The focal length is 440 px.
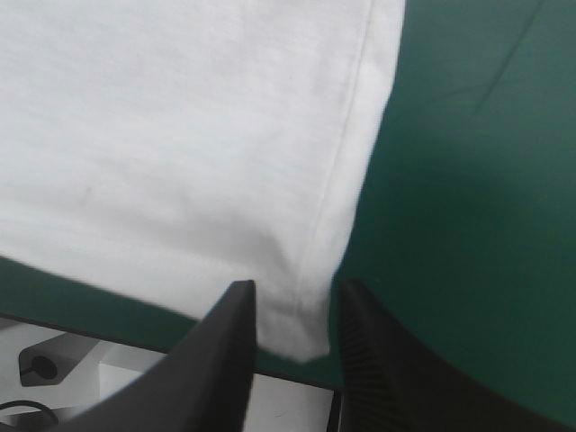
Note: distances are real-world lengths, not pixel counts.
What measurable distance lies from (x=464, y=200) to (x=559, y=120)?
3.5cm

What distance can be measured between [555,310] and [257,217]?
104 mm

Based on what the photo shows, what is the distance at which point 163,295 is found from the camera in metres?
0.171

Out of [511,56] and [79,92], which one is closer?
[511,56]

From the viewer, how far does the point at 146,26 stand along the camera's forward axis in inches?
5.52

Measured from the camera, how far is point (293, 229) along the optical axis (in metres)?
0.153

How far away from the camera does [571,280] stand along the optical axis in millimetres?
145

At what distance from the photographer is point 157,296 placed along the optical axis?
0.172m

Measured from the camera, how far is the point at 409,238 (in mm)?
149

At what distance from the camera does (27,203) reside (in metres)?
0.168

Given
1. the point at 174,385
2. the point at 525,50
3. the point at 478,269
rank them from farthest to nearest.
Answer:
the point at 478,269 → the point at 525,50 → the point at 174,385

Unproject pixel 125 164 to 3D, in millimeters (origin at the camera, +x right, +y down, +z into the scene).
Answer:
(-56, -11, 156)

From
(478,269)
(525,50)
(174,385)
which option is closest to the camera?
(174,385)

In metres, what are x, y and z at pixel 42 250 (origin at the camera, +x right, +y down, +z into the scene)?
(-0.094, 0.021, 0.173)

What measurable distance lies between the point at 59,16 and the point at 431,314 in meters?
0.159

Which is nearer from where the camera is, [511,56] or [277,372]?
[511,56]

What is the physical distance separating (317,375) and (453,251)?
7.1cm

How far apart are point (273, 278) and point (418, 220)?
2.13 inches

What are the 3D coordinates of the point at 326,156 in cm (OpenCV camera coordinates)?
(1.3, -1.3, 14.5)

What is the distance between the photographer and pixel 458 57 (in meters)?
0.129

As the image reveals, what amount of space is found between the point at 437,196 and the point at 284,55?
66mm

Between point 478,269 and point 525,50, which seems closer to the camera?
point 525,50

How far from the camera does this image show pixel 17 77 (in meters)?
0.152
